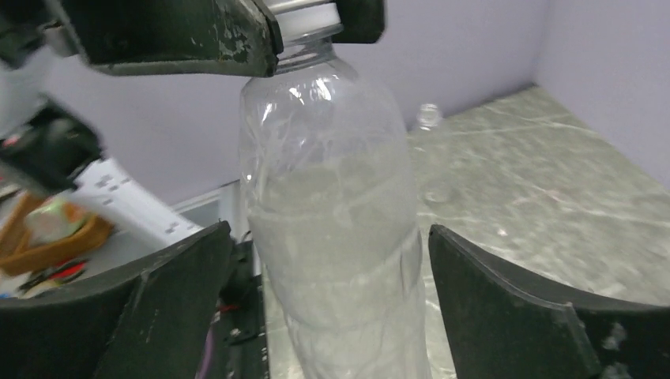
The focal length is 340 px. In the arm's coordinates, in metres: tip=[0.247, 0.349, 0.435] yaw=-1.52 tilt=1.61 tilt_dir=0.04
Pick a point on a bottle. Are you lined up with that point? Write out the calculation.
Bottle: at (329, 189)
Spot straight below the gripper: (328, 230)
Offset right in the image ≈ 0.013 m
Offset up in the image ≈ -0.017 m (measured parallel to the ground, though from here the point appears above the landing spot)
Image right, in the arm's axes = (cos(yaw), sin(yaw)) = (cos(-1.52), sin(-1.52)) = (0.051, -0.999)
Image up, in the arm's axes = (-sin(yaw), cos(yaw)) = (0.999, 0.051)
Move = offset right * image right + offset up * image up = 0.013 * (0.051, -0.999) + (-0.017) * (0.999, 0.051) = (-0.016, -0.014) m
Target = tip + move = (0.247, 0.349) + (-0.016, -0.014) = (0.231, 0.335) m
Distance to move = sqrt((-0.016)^2 + (-0.014)^2) = 0.021 m
Lined up (within 0.02 m)? 0.021 >= 0.02, so no
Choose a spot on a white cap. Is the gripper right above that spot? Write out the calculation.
White cap: at (314, 17)
Spot straight below the gripper: (328, 230)
Offset right in the image ≈ 0.021 m (measured parallel to the ground, though from here the point appears left of the landing spot)
Offset up in the image ≈ 0.006 m
Image right, in the arm's axes = (cos(yaw), sin(yaw)) = (cos(-1.52), sin(-1.52)) = (0.051, -0.999)
Image up, in the arm's axes = (-sin(yaw), cos(yaw)) = (0.999, 0.051)
Move = offset right * image right + offset up * image up = 0.021 * (0.051, -0.999) + 0.006 * (0.999, 0.051) = (0.007, -0.021) m
Target = tip + move = (0.247, 0.349) + (0.007, -0.021) = (0.254, 0.328) m
Distance to move = sqrt(0.007^2 + (-0.021)^2) = 0.022 m
Lined up (within 0.02 m)? 0.022 >= 0.02, so no
